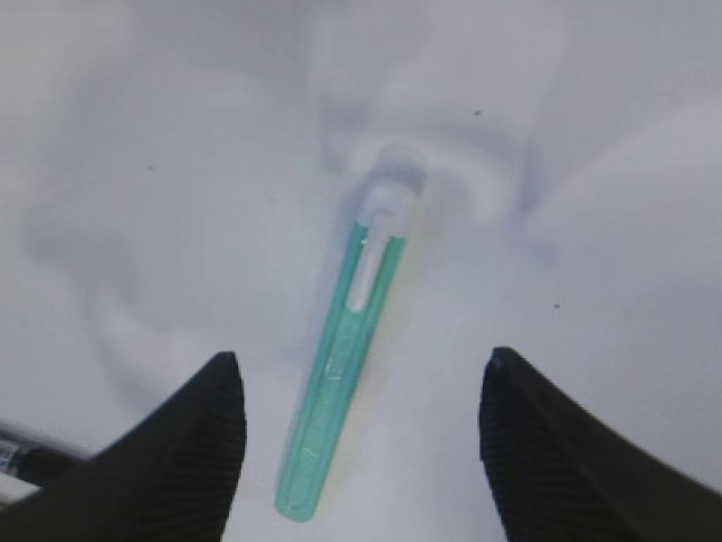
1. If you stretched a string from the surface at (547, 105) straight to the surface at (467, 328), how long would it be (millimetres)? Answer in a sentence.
In the real scene, the surface at (547, 105) and the surface at (467, 328) are separated by 67 mm, point to point.
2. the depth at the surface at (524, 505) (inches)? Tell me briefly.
The surface at (524, 505) is at a depth of 3.7 in.
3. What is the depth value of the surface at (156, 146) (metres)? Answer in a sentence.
The camera sees the surface at (156, 146) at a depth of 0.165 m.
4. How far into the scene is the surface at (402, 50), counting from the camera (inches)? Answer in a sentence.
The surface at (402, 50) lies at roughly 5.6 in from the camera.
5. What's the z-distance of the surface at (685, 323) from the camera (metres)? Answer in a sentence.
The camera is separated from the surface at (685, 323) by 0.154 m.
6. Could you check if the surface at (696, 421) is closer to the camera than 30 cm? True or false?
true
